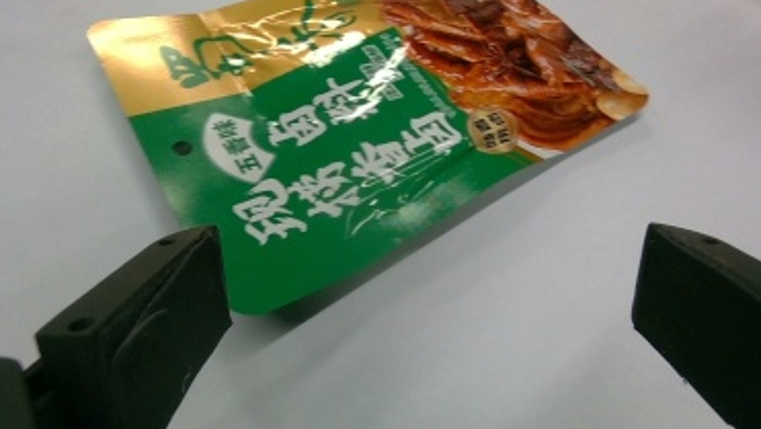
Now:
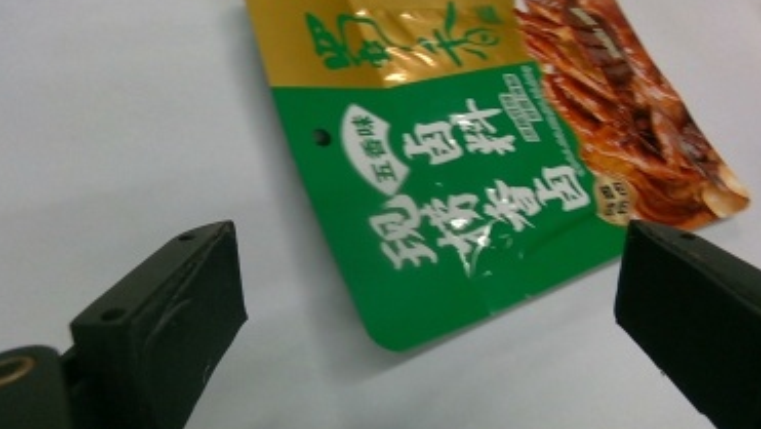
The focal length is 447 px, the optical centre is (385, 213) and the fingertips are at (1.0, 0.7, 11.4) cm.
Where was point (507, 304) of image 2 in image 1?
[385, 254]
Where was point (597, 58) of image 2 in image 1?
[460, 6]
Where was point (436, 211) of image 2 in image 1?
[305, 186]
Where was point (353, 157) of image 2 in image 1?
[216, 157]
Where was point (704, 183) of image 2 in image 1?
[596, 92]
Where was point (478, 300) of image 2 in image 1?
[354, 256]
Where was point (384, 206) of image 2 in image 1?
[249, 193]
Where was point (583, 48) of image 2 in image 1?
[444, 1]
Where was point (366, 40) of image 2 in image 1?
[225, 54]
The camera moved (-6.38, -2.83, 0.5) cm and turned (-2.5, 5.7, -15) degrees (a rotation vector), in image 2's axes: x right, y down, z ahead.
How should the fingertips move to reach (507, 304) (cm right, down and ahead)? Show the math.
Same point in image 1: (385, 254)
Lens distortion: small
Without the rotation = (385, 254) rotated by (2.5, -5.7, 15) degrees = (333, 228)
Parallax in x = 333 − 507 = -174 px
Pixels from centre = 333 − 385 = -52 px
Depth = (focal length × move right − pixels from centre × move ahead) / parallax = (447 × (-6.38) − (-52) × 0.5) / (-174) = (-2851.86 − (-26)) / (-174) = -2825.86 / (-174) = 16.2 cm
Right of the camera = (x − centre x) × depth / focal length = (507 − 385) × 16.2 / 447 = 4.4 cm
Down from the camera = (y − centre y) × depth / focal length = (304 − 213) × 16.2 / 447 = 3.3 cm
From the fingertips = (right, down, depth) − fingertips = (4.4, 3.3, 16.2) − (1.0, 0.7, 11.4) = (3.4, 2.6, 4.8) cm
Between the fingers? no
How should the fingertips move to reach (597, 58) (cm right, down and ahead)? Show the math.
Same point in image 1: (460, 6)
Lens distortion: small
Without the rotation = (460, 6) rotated by (2.5, -5.7, 15) degrees = (470, 7)
Parallax in x = 470 − 597 = -127 px
Pixels from centre = 470 − 385 = 85 px
Depth = (focal length × move right − pixels from centre × move ahead) / parallax = (447 × (-6.38) − 85 × 0.5) / (-127) = (-2851.86 − 42.5) / (-127) = -2894.36 / (-127) = 22.8 cm
Right of the camera = (x − centre x) × depth / focal length = (597 − 385) × 22.8 / 447 = 10.8 cm
Down from the camera = (y − centre y) × depth / focal length = (58 − 213) × 22.8 / 447 = -7.9 cm
From the fingertips = (right, down, depth) − fingertips = (10.8, -7.9, 22.8) − (1.0, 0.7, 11.4) = (9.8, -8.6, 11.4) cm
Between the fingers? no
